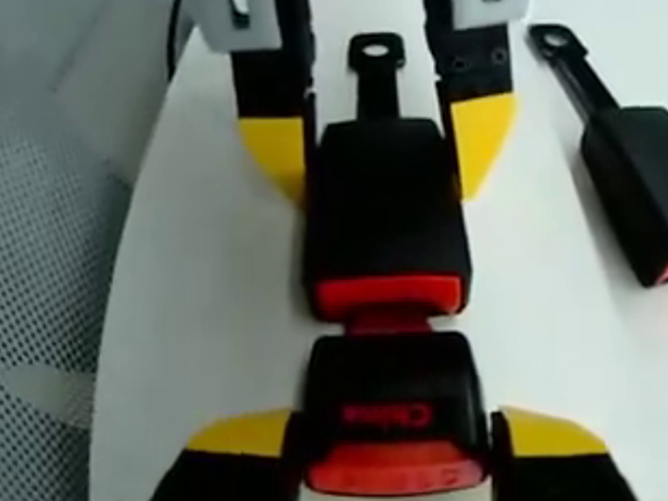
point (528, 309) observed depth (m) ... 0.15
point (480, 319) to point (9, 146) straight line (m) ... 0.21
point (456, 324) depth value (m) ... 0.15
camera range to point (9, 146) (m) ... 0.16
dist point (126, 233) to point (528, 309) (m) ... 0.16
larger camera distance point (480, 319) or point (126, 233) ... point (126, 233)
